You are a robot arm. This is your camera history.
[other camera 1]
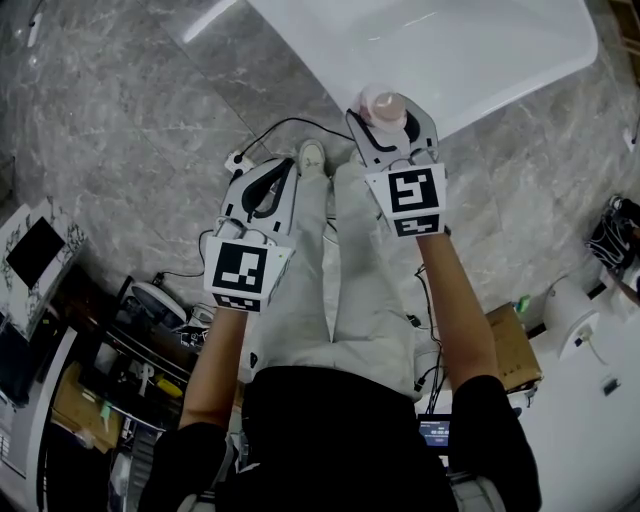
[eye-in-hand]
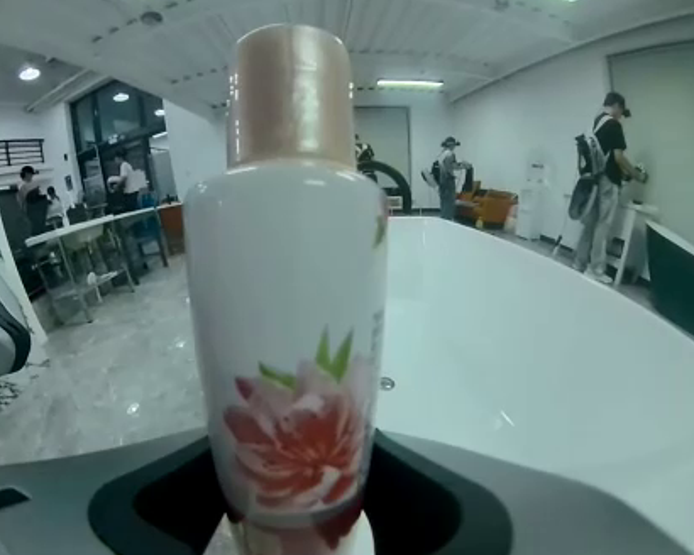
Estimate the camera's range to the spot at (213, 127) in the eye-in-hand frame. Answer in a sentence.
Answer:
Looking through the camera, the spot at (213, 127) in the eye-in-hand frame is about 5.21 metres away.
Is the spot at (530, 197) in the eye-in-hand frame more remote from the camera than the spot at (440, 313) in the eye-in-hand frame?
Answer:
yes
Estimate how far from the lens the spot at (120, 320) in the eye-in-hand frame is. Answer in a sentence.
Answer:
From where the picture was taken, the spot at (120, 320) in the eye-in-hand frame is about 1.57 metres away.
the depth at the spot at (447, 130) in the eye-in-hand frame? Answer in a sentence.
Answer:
The spot at (447, 130) in the eye-in-hand frame lies at roughly 5.62 metres from the camera.
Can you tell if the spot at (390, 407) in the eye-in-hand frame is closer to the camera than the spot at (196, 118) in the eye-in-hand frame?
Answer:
yes
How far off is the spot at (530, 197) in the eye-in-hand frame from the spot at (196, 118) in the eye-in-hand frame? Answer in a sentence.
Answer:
The spot at (196, 118) in the eye-in-hand frame and the spot at (530, 197) in the eye-in-hand frame are 6.97 metres apart.
